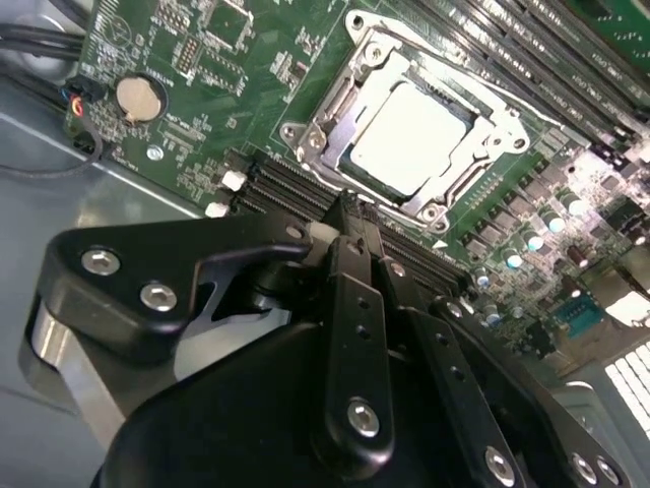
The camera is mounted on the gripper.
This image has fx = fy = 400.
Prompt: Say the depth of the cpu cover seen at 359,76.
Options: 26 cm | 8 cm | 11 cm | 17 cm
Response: 17 cm

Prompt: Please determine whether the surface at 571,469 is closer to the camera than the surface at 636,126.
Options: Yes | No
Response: Yes

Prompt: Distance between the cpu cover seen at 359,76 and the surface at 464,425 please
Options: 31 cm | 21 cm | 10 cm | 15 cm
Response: 15 cm

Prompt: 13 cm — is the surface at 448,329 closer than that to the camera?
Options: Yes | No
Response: Yes

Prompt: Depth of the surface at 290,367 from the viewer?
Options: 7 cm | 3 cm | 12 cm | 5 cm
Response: 7 cm

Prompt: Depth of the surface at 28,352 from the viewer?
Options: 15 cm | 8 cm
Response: 8 cm

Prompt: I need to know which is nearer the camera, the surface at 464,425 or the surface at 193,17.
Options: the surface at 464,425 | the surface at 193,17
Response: the surface at 464,425

